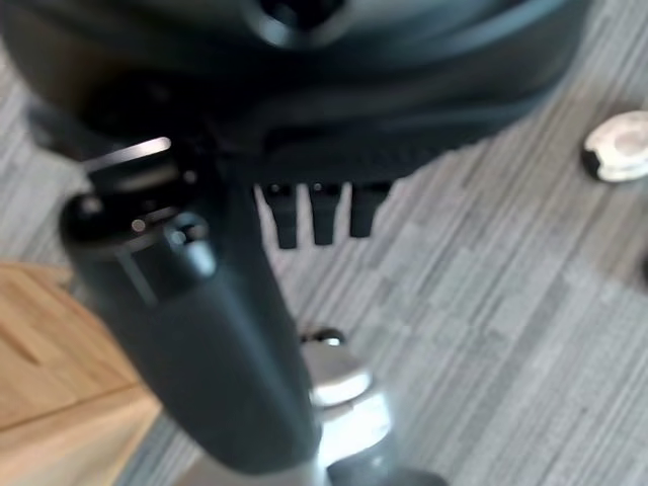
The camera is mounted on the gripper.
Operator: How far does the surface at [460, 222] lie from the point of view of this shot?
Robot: The camera is 59.2 centimeters from the surface at [460, 222].
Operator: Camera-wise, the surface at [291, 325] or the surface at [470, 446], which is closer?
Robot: The nearer one is the surface at [291, 325].
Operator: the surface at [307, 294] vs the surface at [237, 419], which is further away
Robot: Farther: the surface at [307, 294]
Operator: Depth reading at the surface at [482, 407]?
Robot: Approximately 57.8 centimeters.
